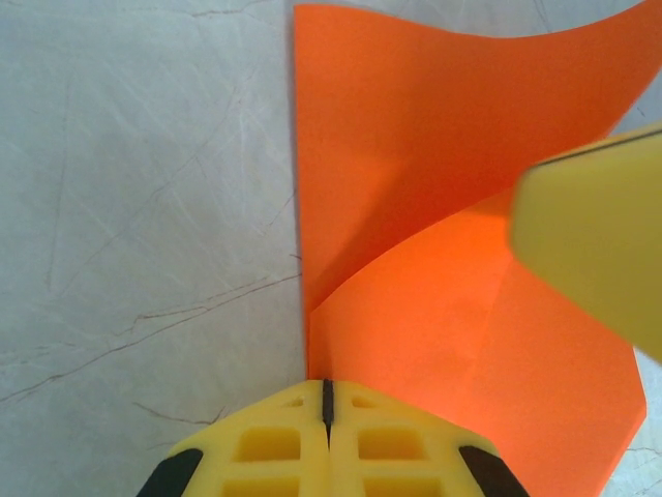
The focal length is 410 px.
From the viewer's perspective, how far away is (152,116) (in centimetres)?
7.3

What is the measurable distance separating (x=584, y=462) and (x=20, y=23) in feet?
0.617

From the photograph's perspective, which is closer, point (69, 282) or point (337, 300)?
point (69, 282)

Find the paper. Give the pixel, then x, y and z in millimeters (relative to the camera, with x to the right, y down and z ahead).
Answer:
[435,341], at (28, 23, 103)

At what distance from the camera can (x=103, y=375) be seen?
75mm

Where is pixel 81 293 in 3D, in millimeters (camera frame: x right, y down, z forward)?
(-44, 8, 72)

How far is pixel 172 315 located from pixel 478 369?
0.263 feet

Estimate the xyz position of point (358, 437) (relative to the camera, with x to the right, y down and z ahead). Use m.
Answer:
(0.006, 0.032, 0.068)

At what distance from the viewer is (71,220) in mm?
70

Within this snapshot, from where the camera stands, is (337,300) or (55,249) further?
(337,300)

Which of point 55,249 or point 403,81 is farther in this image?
point 403,81

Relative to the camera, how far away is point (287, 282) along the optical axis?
87mm

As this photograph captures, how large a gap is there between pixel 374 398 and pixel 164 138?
0.063 m

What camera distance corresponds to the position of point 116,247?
73 mm

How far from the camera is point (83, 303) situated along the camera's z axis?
0.237 ft

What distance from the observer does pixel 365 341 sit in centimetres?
9.5

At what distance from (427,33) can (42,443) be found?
114 millimetres

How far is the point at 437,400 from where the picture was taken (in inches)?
4.15
